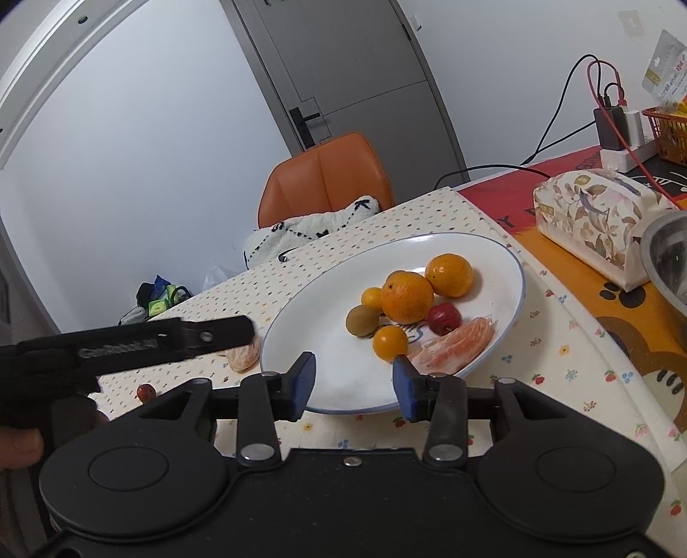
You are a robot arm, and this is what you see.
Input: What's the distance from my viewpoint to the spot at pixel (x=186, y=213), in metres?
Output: 1.746 m
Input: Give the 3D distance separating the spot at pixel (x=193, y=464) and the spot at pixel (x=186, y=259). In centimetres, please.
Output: 211.2 cm
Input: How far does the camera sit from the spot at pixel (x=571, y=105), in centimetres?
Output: 62.3 cm
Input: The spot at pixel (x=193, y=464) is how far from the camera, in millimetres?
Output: 48 mm
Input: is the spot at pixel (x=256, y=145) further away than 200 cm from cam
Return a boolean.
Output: false
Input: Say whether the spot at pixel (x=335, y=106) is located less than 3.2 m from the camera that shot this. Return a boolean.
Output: true
